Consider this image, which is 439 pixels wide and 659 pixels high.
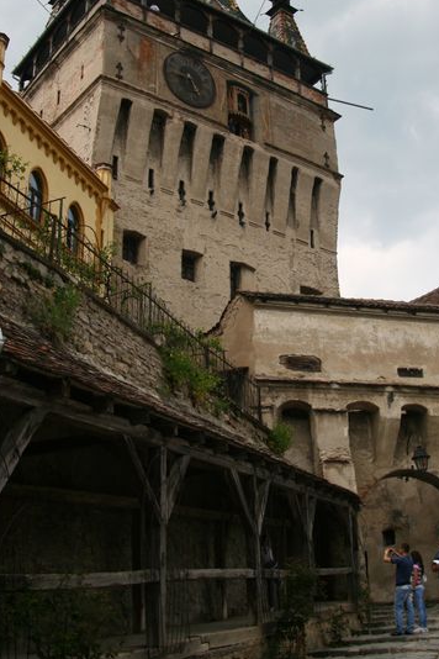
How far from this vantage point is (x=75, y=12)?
3299 centimetres

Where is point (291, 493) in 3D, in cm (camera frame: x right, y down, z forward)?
(120, 270, 1399)

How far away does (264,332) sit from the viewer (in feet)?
67.1

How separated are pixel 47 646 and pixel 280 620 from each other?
221 inches

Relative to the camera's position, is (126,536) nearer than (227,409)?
Yes

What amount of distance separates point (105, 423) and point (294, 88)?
29892 millimetres

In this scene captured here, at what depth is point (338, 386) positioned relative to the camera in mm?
20522

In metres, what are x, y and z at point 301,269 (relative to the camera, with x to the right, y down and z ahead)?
(3.19, -2.33, 32.20)

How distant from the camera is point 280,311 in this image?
20707 millimetres

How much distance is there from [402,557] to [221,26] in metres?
26.2

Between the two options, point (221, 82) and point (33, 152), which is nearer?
point (33, 152)

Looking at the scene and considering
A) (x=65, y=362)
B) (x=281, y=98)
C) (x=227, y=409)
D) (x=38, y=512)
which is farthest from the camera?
(x=281, y=98)

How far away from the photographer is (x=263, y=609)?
11256mm

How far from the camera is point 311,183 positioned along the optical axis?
109ft

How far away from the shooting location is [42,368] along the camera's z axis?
21.1ft

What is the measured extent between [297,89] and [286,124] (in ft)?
7.74

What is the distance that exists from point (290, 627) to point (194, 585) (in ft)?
8.09

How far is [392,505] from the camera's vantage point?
23681mm

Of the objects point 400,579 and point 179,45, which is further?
point 179,45

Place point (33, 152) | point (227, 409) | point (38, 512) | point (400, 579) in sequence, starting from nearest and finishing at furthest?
point (38, 512) < point (400, 579) < point (227, 409) < point (33, 152)

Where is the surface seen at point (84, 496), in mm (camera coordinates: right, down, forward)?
(-1593, 1969, 10143)

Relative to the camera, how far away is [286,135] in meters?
33.4

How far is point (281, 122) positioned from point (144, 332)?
21.7m
